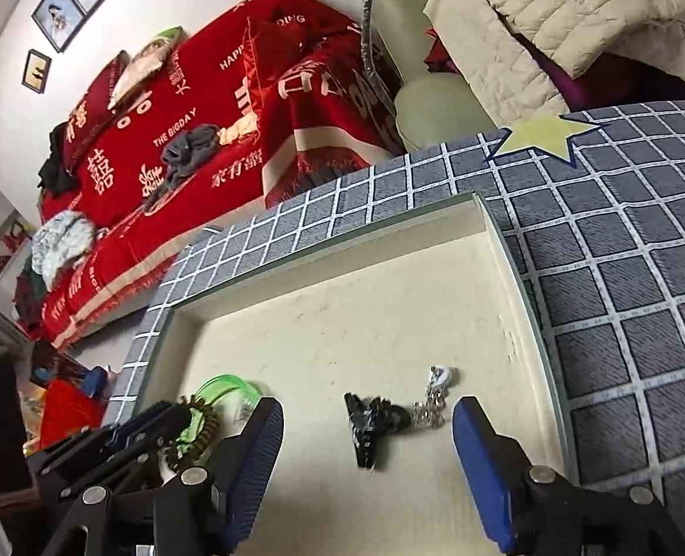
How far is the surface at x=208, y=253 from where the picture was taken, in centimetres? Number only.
44.2
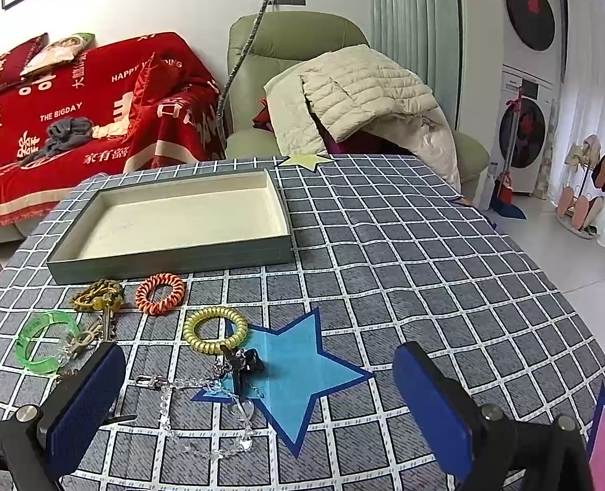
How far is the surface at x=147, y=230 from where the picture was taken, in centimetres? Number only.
39.6
